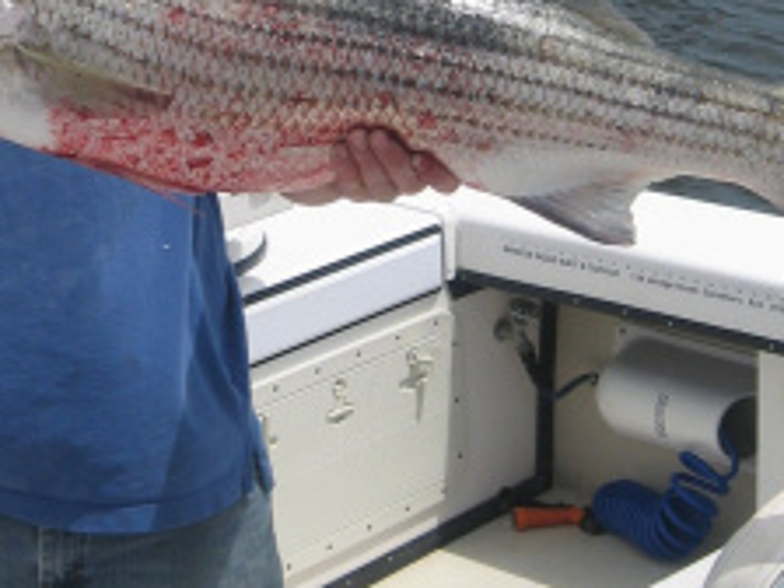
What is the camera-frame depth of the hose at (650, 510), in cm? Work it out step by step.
Edges: (586, 509), (720, 509)
Physical size parallel to the image plane ≈ 33.7 cm
Size in the image = 720 - 586 = 134 px
Focal length ≈ 2030 px
Distance from the camera = focal length · physical size / size in the image = 2030 · 33.7 / 134 = 510.5 cm
